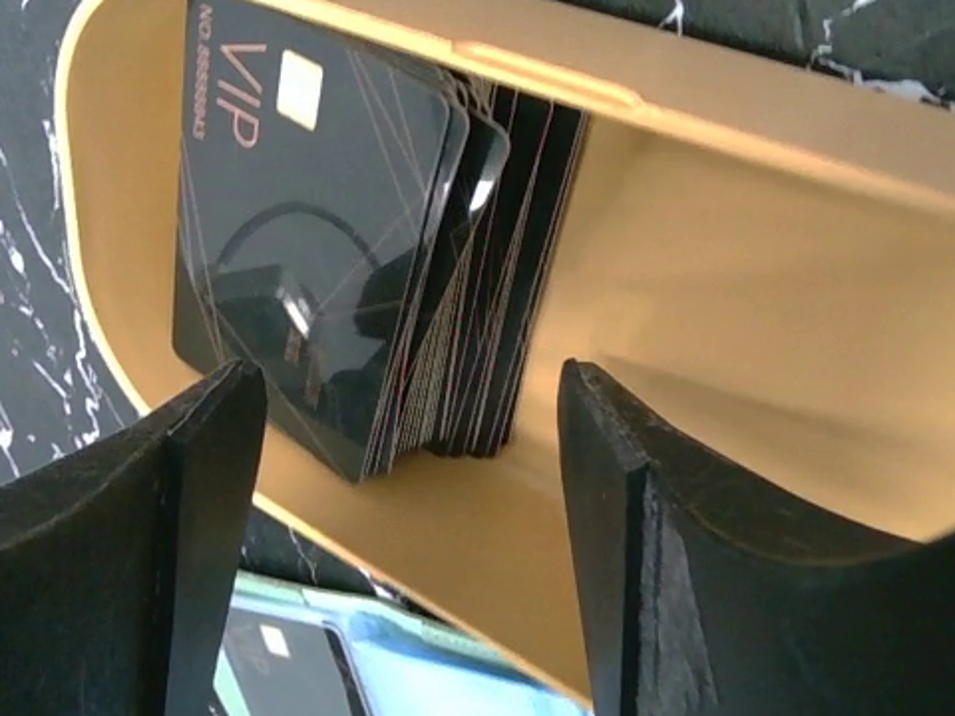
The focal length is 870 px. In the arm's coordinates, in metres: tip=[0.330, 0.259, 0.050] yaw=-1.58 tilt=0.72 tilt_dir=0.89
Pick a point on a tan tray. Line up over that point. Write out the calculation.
Tan tray: pixel (916, 303)
Where the gripper would land: (432, 359)
Gap right in the image: about 0.072 m
Gap up in the image: about 0.021 m
Image right, in the arm's axes = (cos(yaw), sin(yaw)) = (cos(-1.58), sin(-1.58)) = (-0.009, -1.000)
Image up, in the arm's axes = (-sin(yaw), cos(yaw)) = (1.000, -0.009)
Move = gap right * image right + gap up * image up = 0.072 * (-0.009, -1.000) + 0.021 * (1.000, -0.009) = (0.020, -0.072) m
Target = tip + move = (0.330, 0.259) + (0.020, -0.072) = (0.350, 0.187) m
Length of the move = sqrt(0.020^2 + (-0.072)^2) = 0.075 m
Already lined up (within 0.02 m)? 0.075 >= 0.02, so no
